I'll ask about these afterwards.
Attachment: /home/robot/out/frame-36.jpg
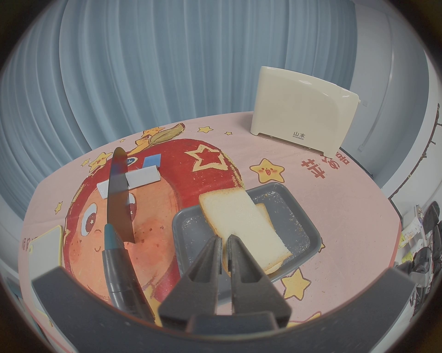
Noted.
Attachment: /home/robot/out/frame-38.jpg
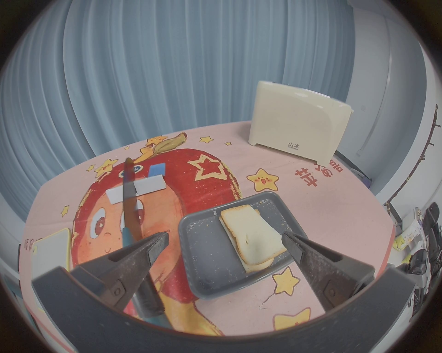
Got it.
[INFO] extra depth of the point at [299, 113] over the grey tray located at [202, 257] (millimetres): 79
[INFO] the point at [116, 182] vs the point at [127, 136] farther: point at [127, 136]
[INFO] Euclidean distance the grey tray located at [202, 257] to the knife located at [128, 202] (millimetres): 116
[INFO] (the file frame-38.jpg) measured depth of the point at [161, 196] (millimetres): 196
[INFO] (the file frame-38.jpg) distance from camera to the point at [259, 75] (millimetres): 752
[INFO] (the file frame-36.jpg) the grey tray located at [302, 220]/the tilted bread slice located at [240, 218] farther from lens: grey tray
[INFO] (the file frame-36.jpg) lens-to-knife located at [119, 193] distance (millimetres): 122
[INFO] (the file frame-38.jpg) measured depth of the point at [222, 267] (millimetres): 118
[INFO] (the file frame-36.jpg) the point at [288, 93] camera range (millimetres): 188
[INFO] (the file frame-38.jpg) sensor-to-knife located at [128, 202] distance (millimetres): 130
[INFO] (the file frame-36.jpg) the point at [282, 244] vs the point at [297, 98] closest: point at [282, 244]
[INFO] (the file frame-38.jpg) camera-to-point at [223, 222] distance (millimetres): 149
